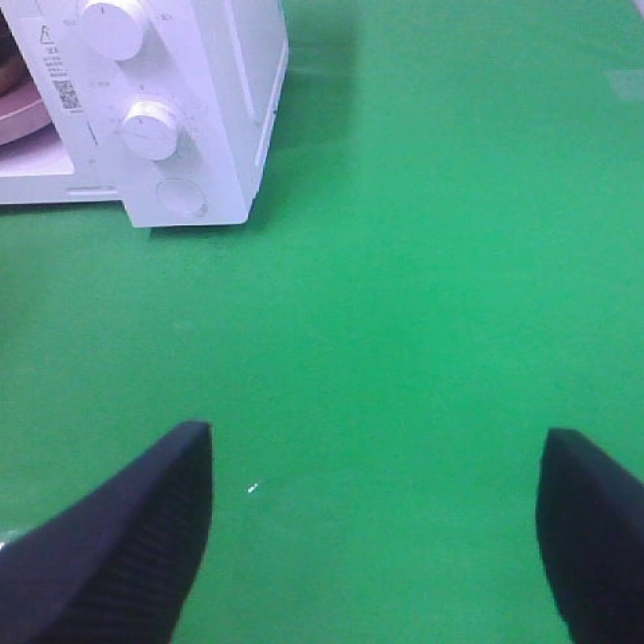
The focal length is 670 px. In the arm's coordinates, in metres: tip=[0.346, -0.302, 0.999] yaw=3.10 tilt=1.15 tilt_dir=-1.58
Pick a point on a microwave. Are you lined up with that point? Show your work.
Microwave: pixel (142, 106)
Spot straight below the gripper: below the image
Gap right in the image ≈ -0.155 m
Gap up in the image ≈ 0.340 m
Image right, in the arm's axes = (cos(yaw), sin(yaw)) = (cos(3.10), sin(3.10)) = (-0.999, 0.042)
Image up, in the arm's axes = (-sin(yaw), cos(yaw)) = (-0.042, -0.999)
Move = gap right * image right + gap up * image up = -0.155 * (-0.999, 0.042) + 0.340 * (-0.042, -0.999) = (0.141, -0.346) m
New position = tip + move = (0.346, -0.302) + (0.141, -0.346) = (0.487, -0.648) m
Length of the move = sqrt(0.141^2 + (-0.346)^2) = 0.374 m
Lined up (within 0.02 m)? 0.374 >= 0.02, so no
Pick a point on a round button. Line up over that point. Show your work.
Round button: pixel (113, 26)
Spot straight below the gripper: below the image
Gap right in the image ≈ -0.152 m
Gap up in the image ≈ 0.328 m
Image right, in the arm's axes = (cos(yaw), sin(yaw)) = (cos(3.10), sin(3.10)) = (-0.999, 0.042)
Image up, in the arm's axes = (-sin(yaw), cos(yaw)) = (-0.042, -0.999)
Move = gap right * image right + gap up * image up = -0.152 * (-0.999, 0.042) + 0.328 * (-0.042, -0.999) = (0.138, -0.334) m
New position = tip + move = (0.346, -0.302) + (0.138, -0.334) = (0.484, -0.636) m
Length of the move = sqrt(0.138^2 + (-0.334)^2) = 0.361 m
Lined up to begin with (within 0.02 m)? 0.361 >= 0.02, so no
